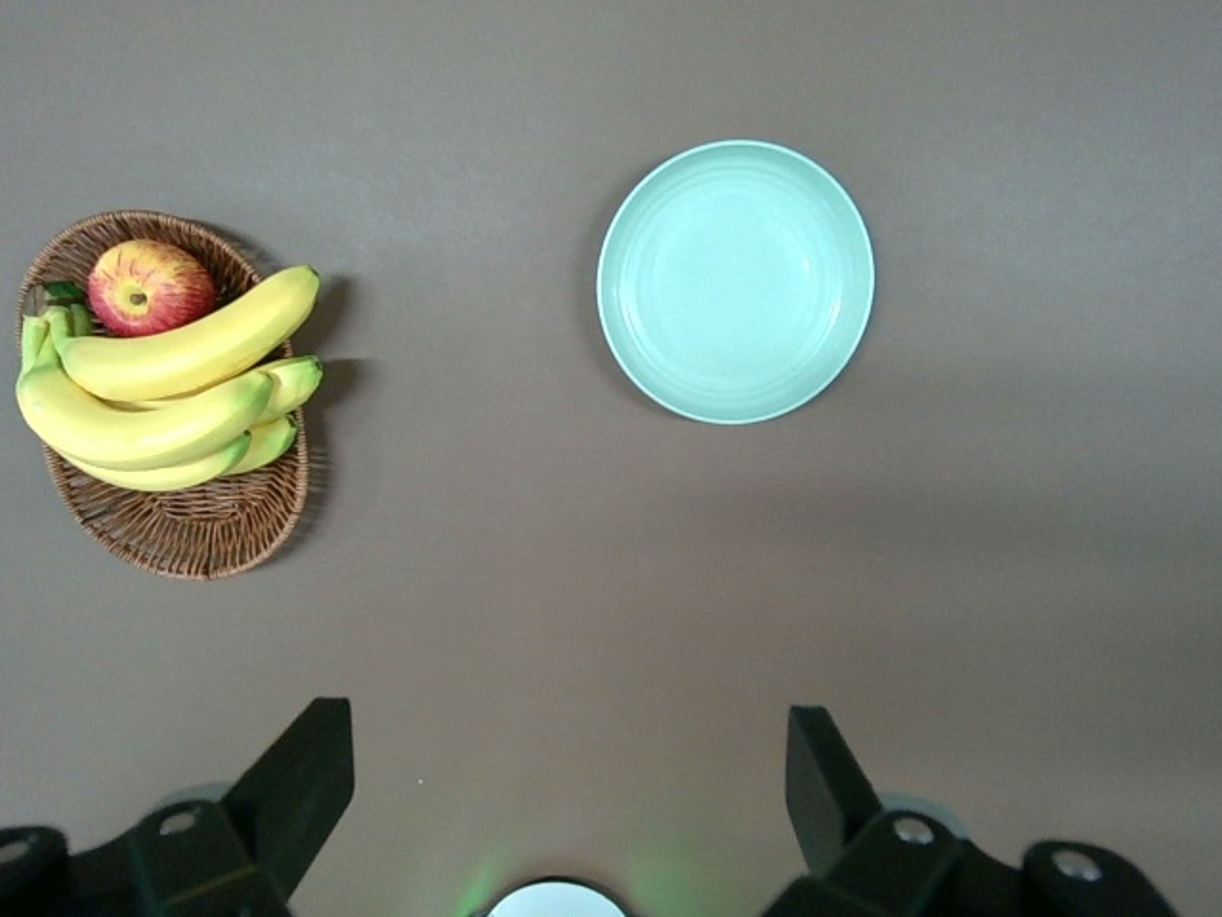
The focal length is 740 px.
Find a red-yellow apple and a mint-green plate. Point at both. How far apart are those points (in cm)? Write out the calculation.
Red-yellow apple: at (149, 287), depth: about 49.4 cm
Mint-green plate: at (736, 266), depth: about 54.5 cm
Offset in the image plane: about 40.3 cm
Depth offset = 54.5 - 49.4 = 5.1 cm
Total distance = sqrt(offset in the image plane^2 + depth offset^2) = sqrt(40.3^2 + 5.1^2) = 40.6 cm
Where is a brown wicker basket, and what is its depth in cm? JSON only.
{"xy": [214, 530], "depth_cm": 59.8}
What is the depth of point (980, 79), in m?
0.517
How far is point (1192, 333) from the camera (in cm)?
55.8
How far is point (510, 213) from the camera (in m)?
0.545
